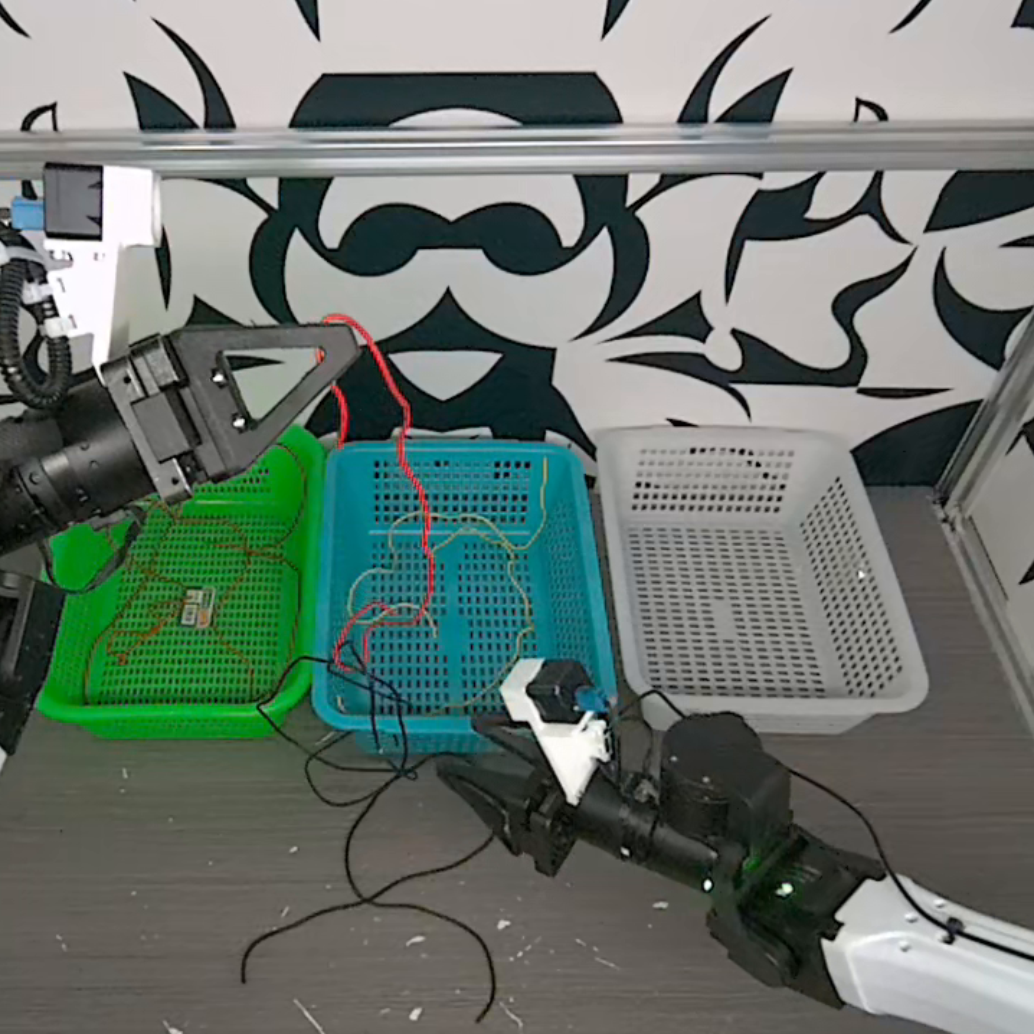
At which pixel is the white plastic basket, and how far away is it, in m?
(756, 576), 1.163 m
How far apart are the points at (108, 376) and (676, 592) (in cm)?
82.1
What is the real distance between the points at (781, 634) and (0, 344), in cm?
87.5
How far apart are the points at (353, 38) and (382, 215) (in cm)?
16.3
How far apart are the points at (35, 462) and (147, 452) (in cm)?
5.9
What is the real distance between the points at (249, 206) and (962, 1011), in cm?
86.0
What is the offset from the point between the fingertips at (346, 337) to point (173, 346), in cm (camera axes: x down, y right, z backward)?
1.0, -7.3, 2.5
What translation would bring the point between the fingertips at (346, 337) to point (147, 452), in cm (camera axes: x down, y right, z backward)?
5.8, -8.1, 4.1
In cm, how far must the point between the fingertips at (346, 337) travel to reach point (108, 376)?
11.1
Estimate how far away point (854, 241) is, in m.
1.047
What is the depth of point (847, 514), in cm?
111.0
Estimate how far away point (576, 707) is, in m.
0.656
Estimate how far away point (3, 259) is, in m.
0.466
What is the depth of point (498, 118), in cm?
95.6
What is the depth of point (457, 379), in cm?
116.9
